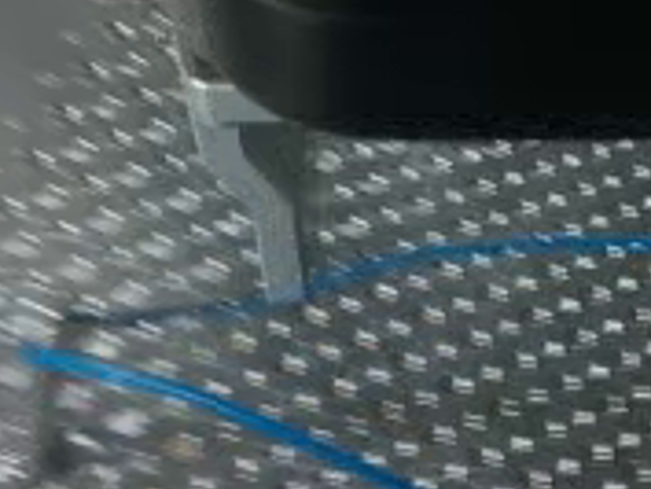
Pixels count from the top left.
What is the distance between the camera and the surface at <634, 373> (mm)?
426
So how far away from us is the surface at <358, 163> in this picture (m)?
0.428
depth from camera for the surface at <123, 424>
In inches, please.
14.8
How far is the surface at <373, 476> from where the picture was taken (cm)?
38.6
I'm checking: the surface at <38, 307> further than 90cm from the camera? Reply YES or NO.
NO
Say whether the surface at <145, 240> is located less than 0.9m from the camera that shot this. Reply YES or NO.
YES
